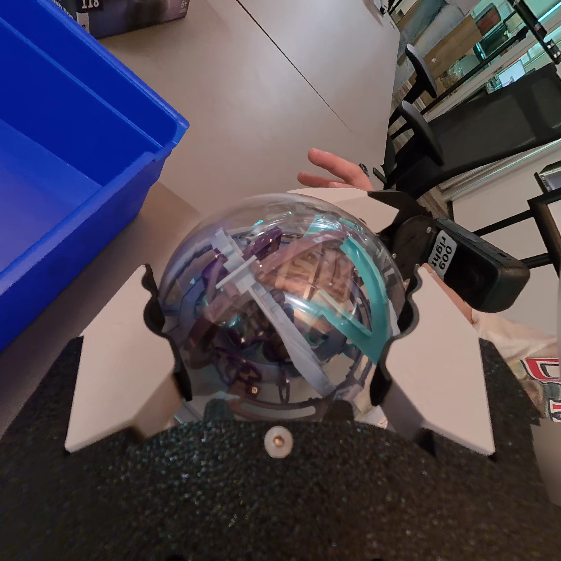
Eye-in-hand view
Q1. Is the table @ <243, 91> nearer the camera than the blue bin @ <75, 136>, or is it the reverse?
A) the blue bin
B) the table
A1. A) the blue bin

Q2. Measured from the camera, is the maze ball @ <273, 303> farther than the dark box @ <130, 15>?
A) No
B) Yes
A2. A) No

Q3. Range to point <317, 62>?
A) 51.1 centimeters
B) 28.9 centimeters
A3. A) 51.1 centimeters

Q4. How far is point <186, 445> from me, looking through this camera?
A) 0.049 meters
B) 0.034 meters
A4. A) 0.049 meters

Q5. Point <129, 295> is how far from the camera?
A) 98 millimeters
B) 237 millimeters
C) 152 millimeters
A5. A) 98 millimeters

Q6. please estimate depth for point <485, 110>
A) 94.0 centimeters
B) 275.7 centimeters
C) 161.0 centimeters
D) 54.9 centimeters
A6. A) 94.0 centimeters

